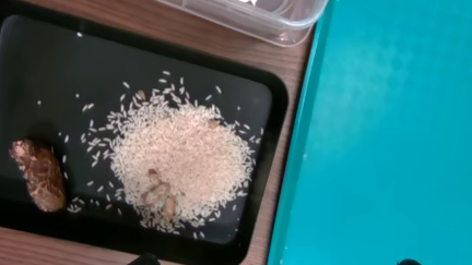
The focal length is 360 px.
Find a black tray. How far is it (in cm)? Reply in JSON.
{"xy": [32, 55], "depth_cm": 31.3}
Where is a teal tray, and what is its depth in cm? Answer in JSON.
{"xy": [459, 59], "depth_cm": 36.2}
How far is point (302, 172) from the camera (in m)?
0.359
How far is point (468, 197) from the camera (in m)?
0.385
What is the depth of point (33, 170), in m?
0.300
